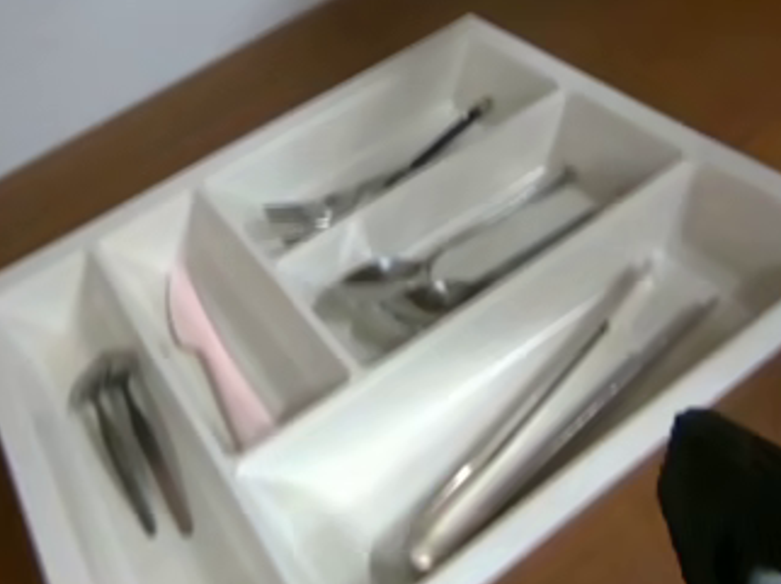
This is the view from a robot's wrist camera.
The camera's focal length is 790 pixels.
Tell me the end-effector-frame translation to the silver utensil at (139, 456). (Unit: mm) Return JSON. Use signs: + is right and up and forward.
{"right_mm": -88, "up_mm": -264, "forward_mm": 256}
